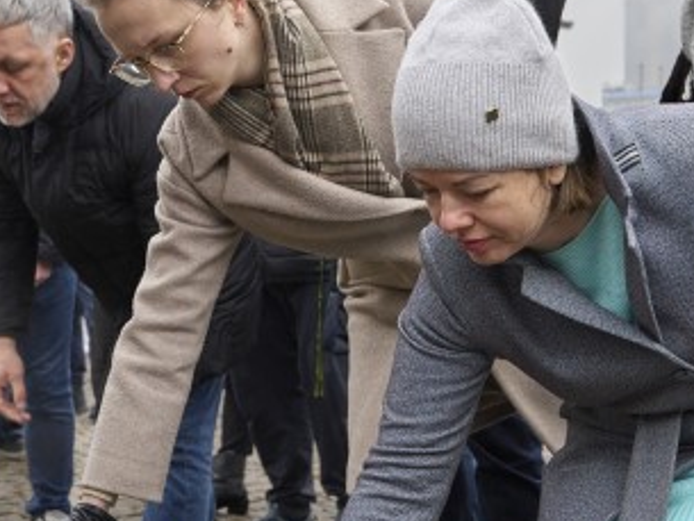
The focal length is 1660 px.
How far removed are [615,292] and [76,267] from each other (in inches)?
97.5

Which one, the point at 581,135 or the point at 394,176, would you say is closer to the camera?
the point at 581,135

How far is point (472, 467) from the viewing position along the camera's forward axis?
427cm

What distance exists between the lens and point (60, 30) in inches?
177

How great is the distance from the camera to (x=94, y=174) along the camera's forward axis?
14.6ft

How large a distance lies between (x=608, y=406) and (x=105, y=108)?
227 cm

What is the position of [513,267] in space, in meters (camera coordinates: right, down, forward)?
(0.25, 0.01, 2.48)

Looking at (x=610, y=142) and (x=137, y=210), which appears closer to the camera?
(x=610, y=142)

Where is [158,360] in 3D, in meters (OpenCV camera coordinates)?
(-0.39, 0.21, 3.40)

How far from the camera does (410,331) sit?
2627 millimetres

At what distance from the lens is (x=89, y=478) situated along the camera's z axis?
3.29 m

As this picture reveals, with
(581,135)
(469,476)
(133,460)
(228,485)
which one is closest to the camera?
(581,135)

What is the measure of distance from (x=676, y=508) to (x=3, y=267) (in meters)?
2.81

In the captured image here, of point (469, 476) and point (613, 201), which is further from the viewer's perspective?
point (469, 476)

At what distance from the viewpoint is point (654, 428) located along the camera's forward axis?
2.54m

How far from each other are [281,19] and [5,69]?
4.70 feet

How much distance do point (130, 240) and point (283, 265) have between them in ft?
2.91

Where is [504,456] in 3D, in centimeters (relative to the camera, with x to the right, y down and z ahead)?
(37, 46, 388)

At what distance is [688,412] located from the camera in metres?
2.56

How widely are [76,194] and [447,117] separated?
2.41m

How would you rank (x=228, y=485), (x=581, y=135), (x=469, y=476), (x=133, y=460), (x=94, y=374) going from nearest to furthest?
(x=581, y=135)
(x=133, y=460)
(x=469, y=476)
(x=94, y=374)
(x=228, y=485)

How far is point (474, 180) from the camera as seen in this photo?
2.27 metres

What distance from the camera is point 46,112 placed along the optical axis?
4477 mm
